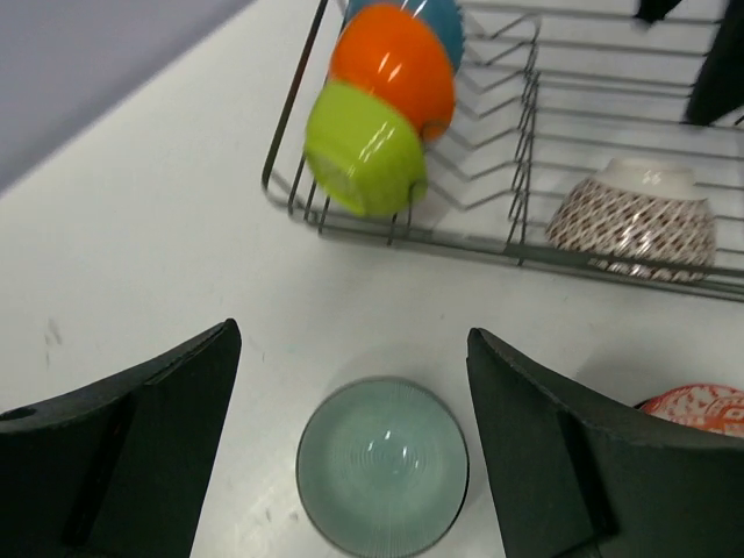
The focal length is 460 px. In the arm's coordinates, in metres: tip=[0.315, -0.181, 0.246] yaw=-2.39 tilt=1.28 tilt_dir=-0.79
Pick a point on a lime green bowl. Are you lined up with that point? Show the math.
Lime green bowl: at (363, 148)
Going straight down, the gripper lands at: (388, 412)
Error right in the image ≈ -0.011 m
Error up in the image ≈ 0.161 m
Image right, in the arm's axes = (cos(yaw), sin(yaw)) = (cos(-2.39), sin(-2.39)) = (-0.731, -0.683)
Image up, in the arm's axes = (-sin(yaw), cos(yaw)) = (0.683, -0.731)
Move = error right × image right + error up × image up = -0.011 × (-0.731, -0.683) + 0.161 × (0.683, -0.731) = (0.118, -0.110) m
Target = tip + move = (0.315, -0.181) + (0.118, -0.110) = (0.433, -0.291) m
Length of the move = √(0.118² + (-0.110)²) = 0.161 m
Lined up (within 0.02 m)? 0.161 ≥ 0.02, so no
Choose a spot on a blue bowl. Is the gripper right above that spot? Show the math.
Blue bowl: at (448, 20)
Going straight down, the gripper lands at: (388, 412)
Error right in the image ≈ 0.052 m
Error up in the image ≈ 0.276 m
Image right, in the arm's axes = (cos(yaw), sin(yaw)) = (cos(-2.39), sin(-2.39)) = (-0.731, -0.683)
Image up, in the arm's axes = (-sin(yaw), cos(yaw)) = (0.683, -0.731)
Move = error right × image right + error up × image up = 0.052 × (-0.731, -0.683) + 0.276 × (0.683, -0.731) = (0.150, -0.237) m
Target = tip + move = (0.315, -0.181) + (0.150, -0.237) = (0.465, -0.418) m
Length of the move = √(0.150² + (-0.237)²) = 0.280 m
Lined up (within 0.02 m)? 0.280 ≥ 0.02, so no
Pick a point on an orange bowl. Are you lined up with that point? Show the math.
Orange bowl: at (388, 52)
Going straight down, the gripper lands at: (388, 412)
Error right in the image ≈ 0.007 m
Error up in the image ≈ 0.233 m
Image right, in the arm's axes = (cos(yaw), sin(yaw)) = (cos(-2.39), sin(-2.39)) = (-0.731, -0.683)
Image up, in the arm's axes = (-sin(yaw), cos(yaw)) = (0.683, -0.731)
Move = error right × image right + error up × image up = 0.007 × (-0.731, -0.683) + 0.233 × (0.683, -0.731) = (0.154, -0.175) m
Target = tip + move = (0.315, -0.181) + (0.154, -0.175) = (0.469, -0.356) m
Length of the move = √(0.154² + (-0.175)²) = 0.233 m
Lined up (within 0.02 m)? 0.233 ≥ 0.02, so no
